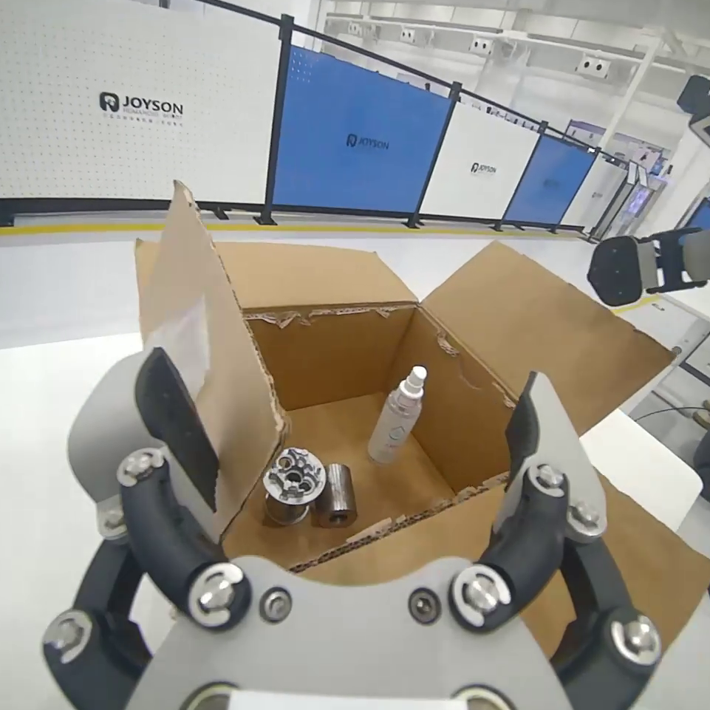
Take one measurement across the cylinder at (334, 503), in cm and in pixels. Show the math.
Real size ≈ 6.1 cm
Endpoints: (334, 463), (334, 527)
Apparent size = 527 - 463 = 64 px
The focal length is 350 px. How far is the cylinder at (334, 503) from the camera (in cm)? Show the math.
Distance = focal length * real size / apparent size = 350 * 6.1 / 64 = 33.4 cm
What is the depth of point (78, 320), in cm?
131.4
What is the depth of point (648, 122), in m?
4.91
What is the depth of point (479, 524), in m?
0.21
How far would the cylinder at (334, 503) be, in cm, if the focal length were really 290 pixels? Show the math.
Distance = focal length * real size / apparent size = 290 * 6.1 / 64 = 27.6 cm
